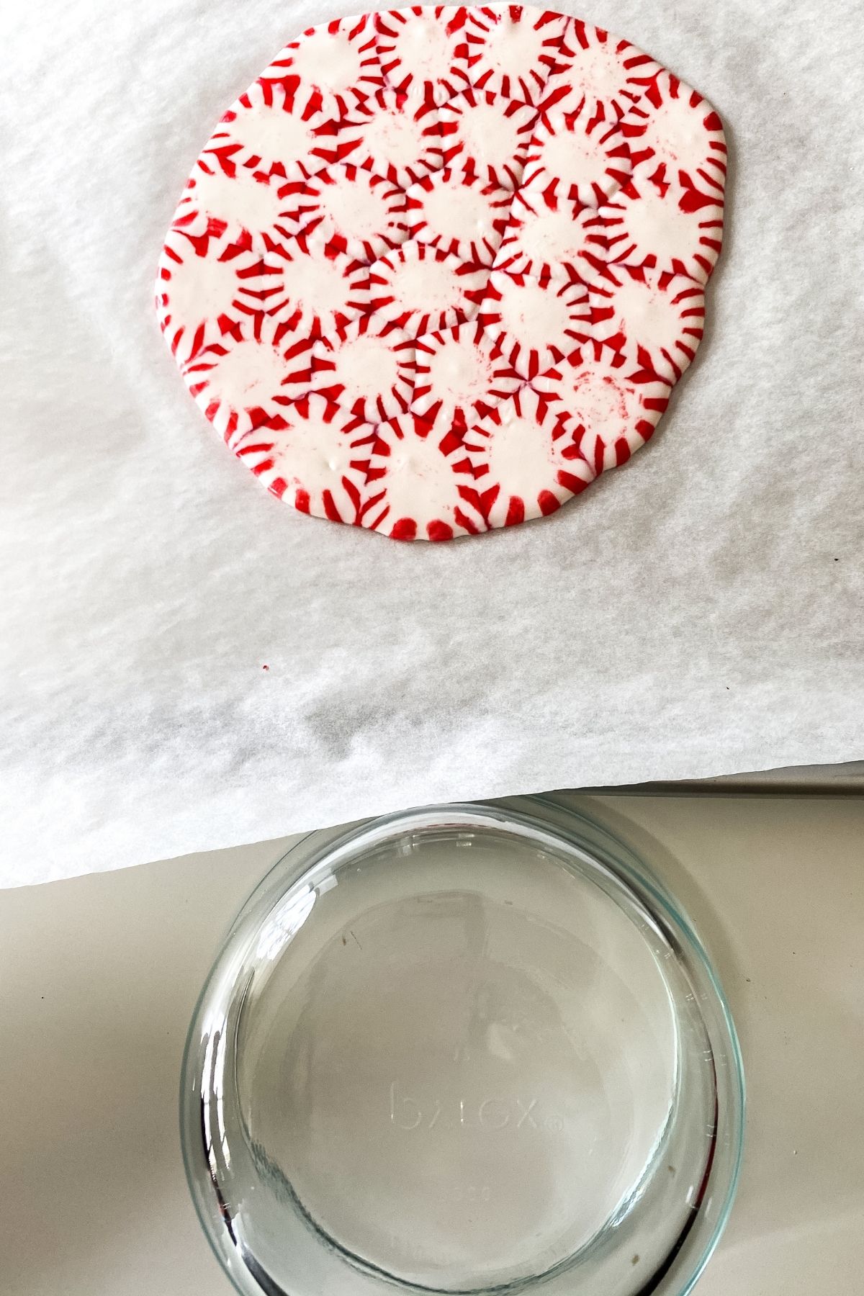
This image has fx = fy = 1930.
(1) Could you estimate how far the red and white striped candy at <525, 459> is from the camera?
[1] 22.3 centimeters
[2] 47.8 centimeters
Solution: 2
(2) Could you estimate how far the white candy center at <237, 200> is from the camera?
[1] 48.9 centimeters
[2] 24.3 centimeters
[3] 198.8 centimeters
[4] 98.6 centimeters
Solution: 1
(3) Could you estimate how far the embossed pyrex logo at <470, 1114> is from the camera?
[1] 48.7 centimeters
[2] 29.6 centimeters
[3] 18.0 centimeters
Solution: 1
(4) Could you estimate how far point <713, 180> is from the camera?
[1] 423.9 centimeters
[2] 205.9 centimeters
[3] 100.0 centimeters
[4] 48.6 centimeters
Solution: 4
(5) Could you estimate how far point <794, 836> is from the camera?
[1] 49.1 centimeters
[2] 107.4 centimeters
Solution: 1
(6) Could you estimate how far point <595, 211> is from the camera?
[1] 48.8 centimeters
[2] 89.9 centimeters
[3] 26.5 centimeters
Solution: 1
